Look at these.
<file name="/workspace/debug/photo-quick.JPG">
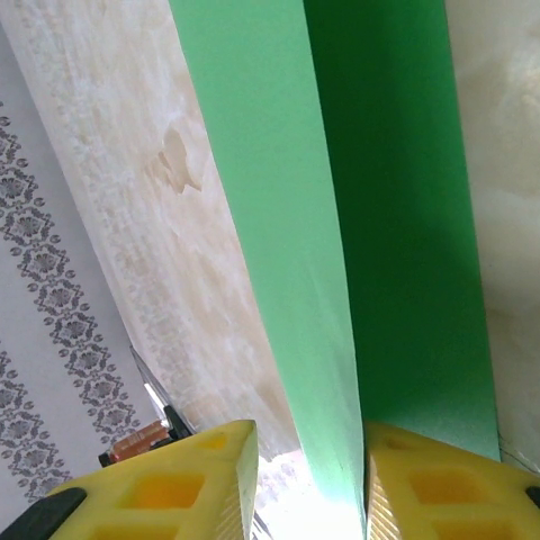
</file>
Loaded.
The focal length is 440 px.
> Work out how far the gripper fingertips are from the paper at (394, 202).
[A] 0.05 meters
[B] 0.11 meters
A
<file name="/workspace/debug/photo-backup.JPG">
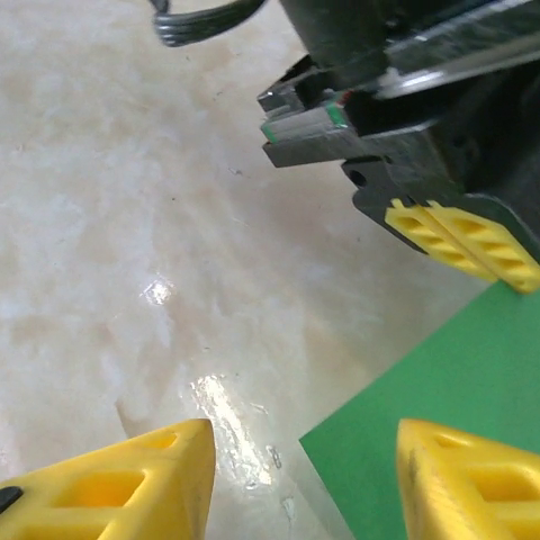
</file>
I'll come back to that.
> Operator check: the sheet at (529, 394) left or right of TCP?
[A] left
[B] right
B
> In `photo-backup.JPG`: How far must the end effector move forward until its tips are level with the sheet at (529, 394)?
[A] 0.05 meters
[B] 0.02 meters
A
